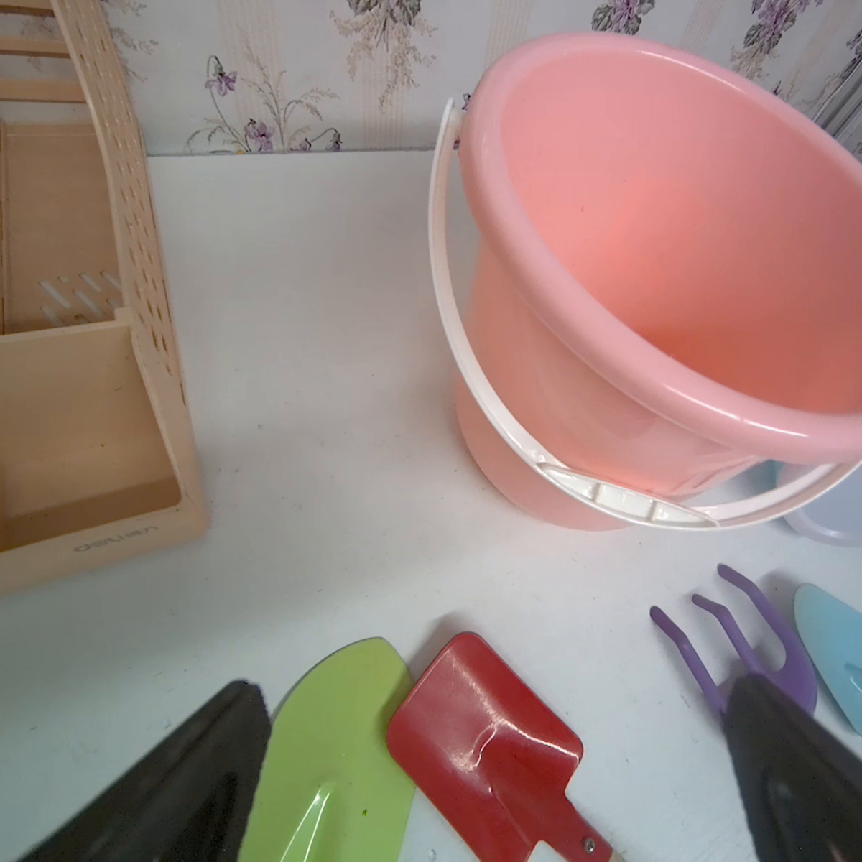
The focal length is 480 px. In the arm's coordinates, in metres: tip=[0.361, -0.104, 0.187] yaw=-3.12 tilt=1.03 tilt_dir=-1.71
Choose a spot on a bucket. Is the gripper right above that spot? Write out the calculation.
Bucket: pixel (712, 318)
Going straight down, the gripper lands at: (413, 720)
Offset right in the image ≈ 0.168 m
Offset up in the image ≈ 0.209 m
Image right, in the arm's axes = (cos(yaw), sin(yaw)) = (cos(-3.12), sin(-3.12)) = (-1.000, -0.022)
Image up, in the arm's axes = (-sin(yaw), cos(yaw)) = (0.022, -1.000)
Move = offset right × image right + offset up × image up = 0.168 × (-1.000, -0.022) + 0.209 × (0.022, -1.000) = (-0.163, -0.213) m
Goal = tip + move = (0.361, -0.104) + (-0.163, -0.213) = (0.198, -0.317) m
Length of the move = √((-0.163)² + (-0.213)²) = 0.268 m
Lined up (within 0.02 m)? 0.268 ≥ 0.02, so no
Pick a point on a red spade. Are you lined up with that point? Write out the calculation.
Red spade: pixel (487, 749)
Going straight down, the gripper lands at: (413, 720)
Offset right in the image ≈ 0.038 m
Offset up in the image ≈ -0.012 m
Image right, in the arm's axes = (cos(yaw), sin(yaw)) = (cos(-3.12), sin(-3.12)) = (-1.000, -0.022)
Image up, in the arm's axes = (-sin(yaw), cos(yaw)) = (0.022, -1.000)
Move = offset right × image right + offset up × image up = 0.038 × (-1.000, -0.022) + (-0.012) × (0.022, -1.000) = (-0.038, 0.011) m
Goal = tip + move = (0.361, -0.104) + (-0.038, 0.011) = (0.323, -0.093) m
Length of the move = √((-0.038)² + 0.011²) = 0.040 m
Lined up (within 0.02 m)? 0.040 ≥ 0.02, so no
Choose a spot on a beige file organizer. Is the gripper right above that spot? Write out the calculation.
Beige file organizer: pixel (8, 456)
Going straight down, the gripper lands at: (413, 720)
Offset right in the image ≈ -0.204 m
Offset up in the image ≈ 0.103 m
Image right, in the arm's axes = (cos(yaw), sin(yaw)) = (cos(-3.12), sin(-3.12)) = (-1.000, -0.022)
Image up, in the arm's axes = (-sin(yaw), cos(yaw)) = (0.022, -1.000)
Move = offset right × image right + offset up × image up = -0.204 × (-1.000, -0.022) + 0.103 × (0.022, -1.000) = (0.206, -0.099) m
Goal = tip + move = (0.361, -0.104) + (0.206, -0.099) = (0.567, -0.203) m
Length of the move = √(0.206² + (-0.099)²) = 0.229 m
Lined up (within 0.02 m)? 0.229 ≥ 0.02, so no
